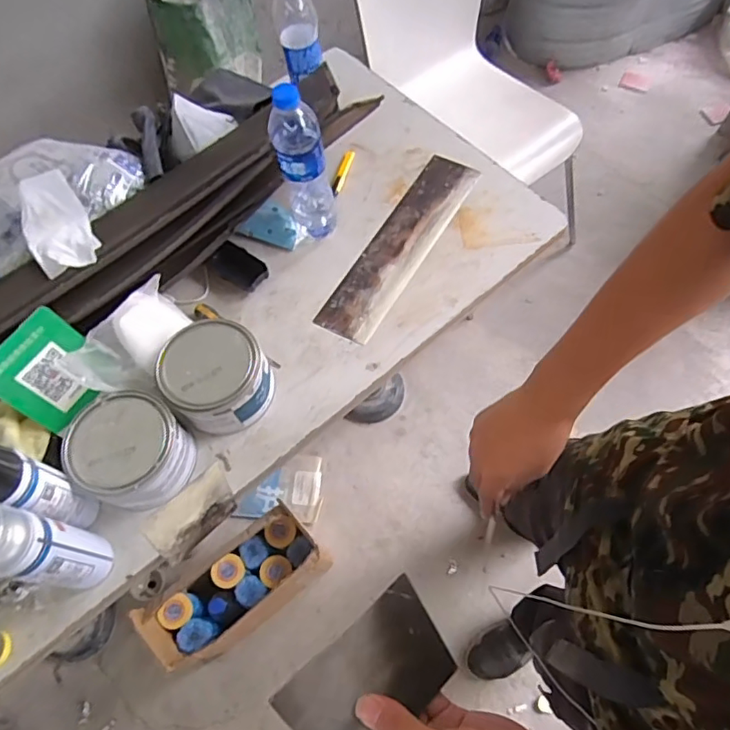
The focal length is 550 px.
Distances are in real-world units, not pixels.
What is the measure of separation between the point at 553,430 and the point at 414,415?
1007mm

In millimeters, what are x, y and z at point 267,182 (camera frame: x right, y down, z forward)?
(-135, -254, 801)

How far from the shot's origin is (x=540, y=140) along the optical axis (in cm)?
138.0

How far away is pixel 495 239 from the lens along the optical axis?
0.840 meters

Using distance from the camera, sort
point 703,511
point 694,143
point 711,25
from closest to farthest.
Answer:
point 703,511, point 694,143, point 711,25

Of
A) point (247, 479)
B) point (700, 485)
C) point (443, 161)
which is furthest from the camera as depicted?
point (443, 161)

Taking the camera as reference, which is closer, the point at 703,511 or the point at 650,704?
the point at 703,511

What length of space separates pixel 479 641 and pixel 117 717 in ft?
2.731

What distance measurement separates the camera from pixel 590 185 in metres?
1.773

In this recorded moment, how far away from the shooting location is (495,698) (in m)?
1.149

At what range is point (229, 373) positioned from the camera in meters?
0.689

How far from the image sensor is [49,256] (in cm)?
77.2

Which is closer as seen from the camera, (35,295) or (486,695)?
(35,295)

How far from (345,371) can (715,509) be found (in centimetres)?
50.7

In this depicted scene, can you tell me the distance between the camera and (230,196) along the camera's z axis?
31.21 inches

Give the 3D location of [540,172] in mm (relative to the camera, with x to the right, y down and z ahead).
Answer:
(435, -469, 1371)

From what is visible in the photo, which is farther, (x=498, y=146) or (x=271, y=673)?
(x=498, y=146)

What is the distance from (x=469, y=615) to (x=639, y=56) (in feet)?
6.677

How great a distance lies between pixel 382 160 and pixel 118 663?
1238 mm

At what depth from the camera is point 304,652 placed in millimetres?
1204

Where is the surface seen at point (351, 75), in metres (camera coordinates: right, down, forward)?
(-0.021, -0.509, 1.017)

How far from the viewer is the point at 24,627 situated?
2.096 feet

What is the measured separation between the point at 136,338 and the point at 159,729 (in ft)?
3.181
